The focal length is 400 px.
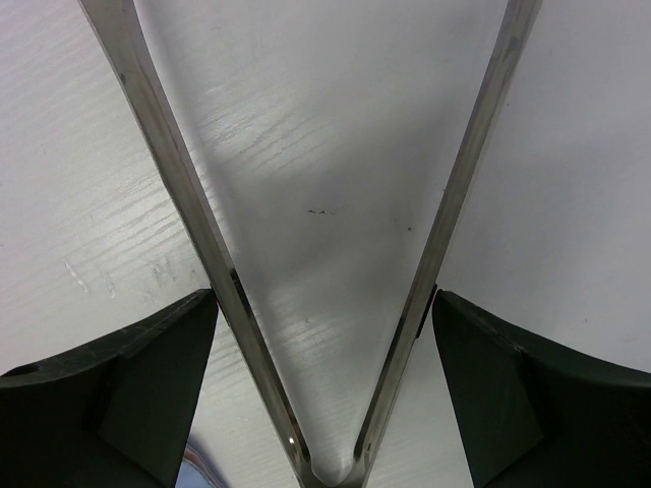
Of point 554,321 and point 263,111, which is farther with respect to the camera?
point 554,321

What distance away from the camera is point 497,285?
0.513ft

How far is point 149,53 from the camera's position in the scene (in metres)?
0.135

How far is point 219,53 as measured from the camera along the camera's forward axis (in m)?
0.135

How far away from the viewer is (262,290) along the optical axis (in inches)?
6.23

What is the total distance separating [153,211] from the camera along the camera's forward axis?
0.150 meters

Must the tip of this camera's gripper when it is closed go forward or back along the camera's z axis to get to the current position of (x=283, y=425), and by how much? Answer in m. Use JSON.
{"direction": "forward", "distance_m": 0.026}

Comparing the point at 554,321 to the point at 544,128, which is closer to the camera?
the point at 544,128

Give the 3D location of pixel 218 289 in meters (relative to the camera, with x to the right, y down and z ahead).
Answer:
(-0.041, 0.018, 0.158)

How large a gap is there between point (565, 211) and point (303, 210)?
0.320 ft

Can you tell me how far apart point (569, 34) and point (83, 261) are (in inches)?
7.61

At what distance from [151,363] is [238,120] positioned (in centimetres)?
8.5

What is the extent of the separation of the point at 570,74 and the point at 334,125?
0.082 meters

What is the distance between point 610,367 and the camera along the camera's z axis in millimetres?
76

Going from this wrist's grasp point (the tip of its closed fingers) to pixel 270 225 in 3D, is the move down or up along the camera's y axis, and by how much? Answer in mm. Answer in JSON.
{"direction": "up", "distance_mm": 27}

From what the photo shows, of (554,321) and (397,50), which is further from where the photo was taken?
(554,321)

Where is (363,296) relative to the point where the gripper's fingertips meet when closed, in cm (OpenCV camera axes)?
(1.6, 0.1, 0.9)

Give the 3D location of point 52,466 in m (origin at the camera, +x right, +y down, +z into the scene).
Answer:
(-0.045, 0.037, 0.066)

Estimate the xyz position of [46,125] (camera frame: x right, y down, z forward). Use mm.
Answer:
(-99, -42, 142)

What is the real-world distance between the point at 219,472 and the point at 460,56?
199 millimetres

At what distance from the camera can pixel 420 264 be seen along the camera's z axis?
154mm

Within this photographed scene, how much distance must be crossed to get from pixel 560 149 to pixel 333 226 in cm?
8.6

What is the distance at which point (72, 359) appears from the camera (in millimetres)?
83

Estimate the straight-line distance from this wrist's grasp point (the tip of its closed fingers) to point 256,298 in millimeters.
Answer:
28

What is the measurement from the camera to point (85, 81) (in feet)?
0.452
